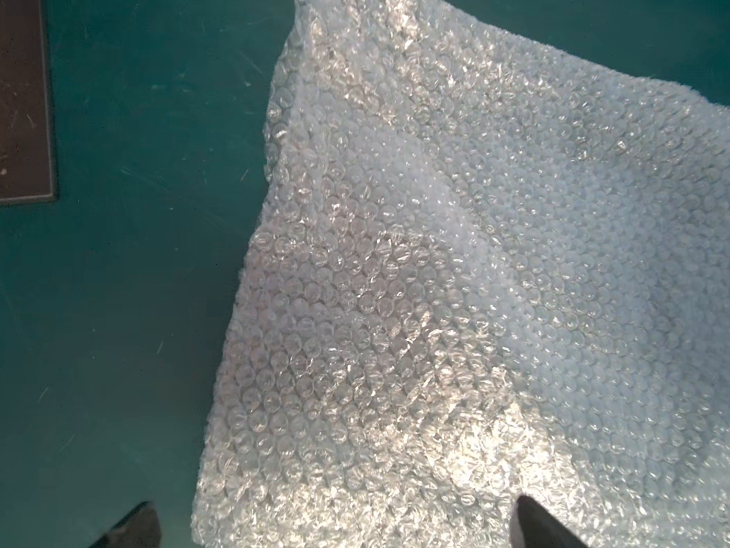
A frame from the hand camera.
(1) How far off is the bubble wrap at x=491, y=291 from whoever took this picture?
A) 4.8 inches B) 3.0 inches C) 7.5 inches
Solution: C
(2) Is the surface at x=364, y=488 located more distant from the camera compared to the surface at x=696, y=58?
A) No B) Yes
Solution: A
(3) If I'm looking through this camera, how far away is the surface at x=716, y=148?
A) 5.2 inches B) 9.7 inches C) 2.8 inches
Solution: B
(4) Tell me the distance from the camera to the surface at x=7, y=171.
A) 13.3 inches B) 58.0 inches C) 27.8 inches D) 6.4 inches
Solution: D
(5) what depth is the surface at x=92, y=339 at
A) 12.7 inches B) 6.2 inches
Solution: B
